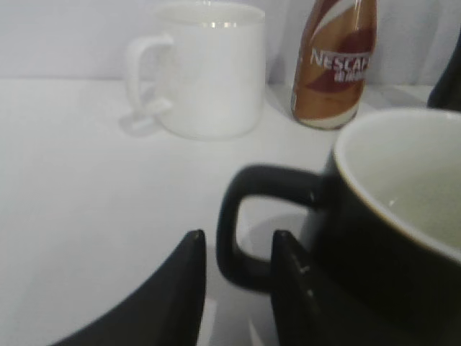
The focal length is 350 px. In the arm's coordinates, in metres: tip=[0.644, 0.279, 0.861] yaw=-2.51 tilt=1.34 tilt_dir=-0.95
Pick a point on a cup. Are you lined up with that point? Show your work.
Cup: at (383, 226)
Spot straight below the gripper: (229, 333)
Gap right in the image ≈ 0.030 m
Gap up in the image ≈ -0.018 m (measured in the arm's xy plane; from this camera angle, the point appears above the landing spot)
Image right, in the arm's axes = (cos(yaw), sin(yaw)) = (cos(-2.51), sin(-2.51)) = (-0.807, -0.590)
Image up, in the arm's axes = (-sin(yaw), cos(yaw)) = (0.590, -0.807)
Move = gap right × image right + gap up × image up = 0.030 × (-0.807, -0.590) + (-0.018) × (0.590, -0.807) = (-0.035, -0.003) m
Goal = tip + move = (0.644, 0.279) + (-0.035, -0.003) = (0.609, 0.276) m
Distance to move = √((-0.035)² + (-0.003)²) = 0.035 m
Lined up (within 0.02 m)? 0.035 ≥ 0.02, so no
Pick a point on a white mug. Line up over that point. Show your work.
White mug: at (210, 81)
Spot straight below the gripper: (229, 333)
Gap right in the image ≈ -0.019 m
Gap up in the image ≈ 0.157 m
Image right, in the arm's axes = (cos(yaw), sin(yaw)) = (cos(-2.51), sin(-2.51)) = (-0.807, -0.590)
Image up, in the arm's axes = (-sin(yaw), cos(yaw)) = (0.590, -0.807)
Move = gap right × image right + gap up × image up = -0.019 × (-0.807, -0.590) + 0.157 × (0.590, -0.807) = (0.108, -0.115) m
Goal = tip + move = (0.644, 0.279) + (0.108, -0.115) = (0.752, 0.164) m
Distance to move = √(0.108² + (-0.115)²) = 0.158 m
Lined up to begin with (within 0.02 m)? 0.158 ≥ 0.02, so no
